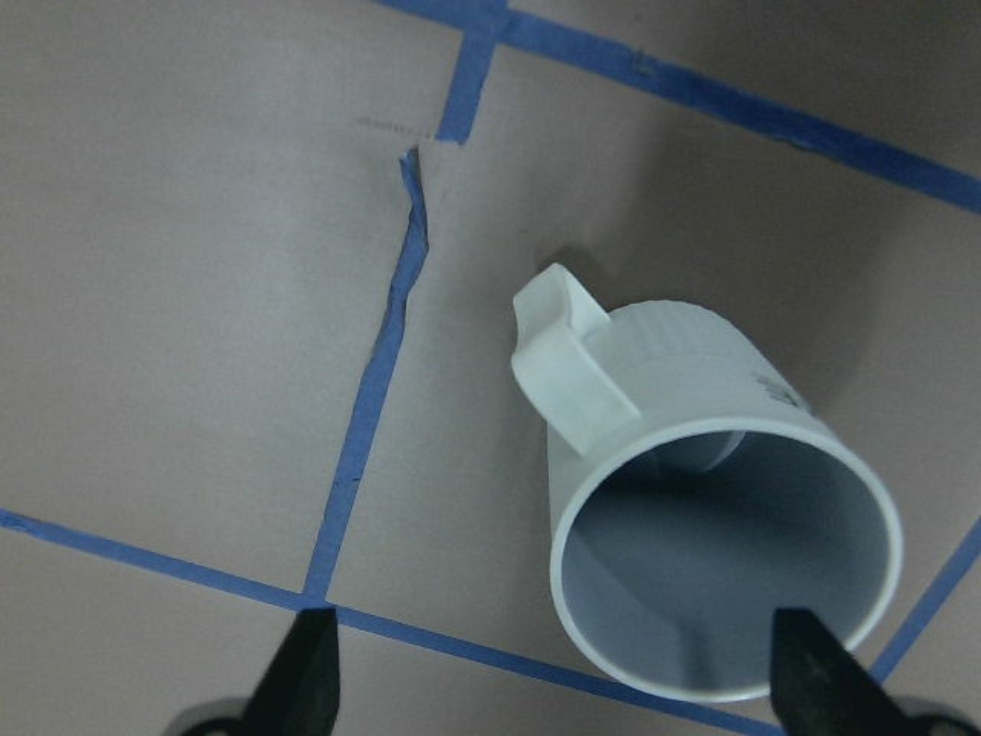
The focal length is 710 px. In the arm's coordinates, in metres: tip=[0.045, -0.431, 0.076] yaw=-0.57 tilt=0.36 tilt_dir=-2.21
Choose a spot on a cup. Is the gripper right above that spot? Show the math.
Cup: at (710, 505)
Where the gripper would land: (537, 428)
Error right in the picture ≈ 0.054 m
Error up in the picture ≈ -0.014 m
Picture right, in the arm's axes = (cos(yaw), sin(yaw)) = (cos(-0.57), sin(-0.57)) = (0.842, -0.540)
Picture up, in the arm's axes = (-sin(yaw), cos(yaw)) = (0.540, 0.842)
Move = error right · picture right + error up · picture up = 0.054 · (0.842, -0.540) + (-0.014) · (0.540, 0.842) = (0.038, -0.041) m
New position = tip + move = (0.045, -0.431) + (0.038, -0.041) = (0.083, -0.472) m
Length of the move = √(0.038² + (-0.041)²) = 0.056 m
Lined up (within 0.02 m)? 0.056 ≥ 0.02, so no
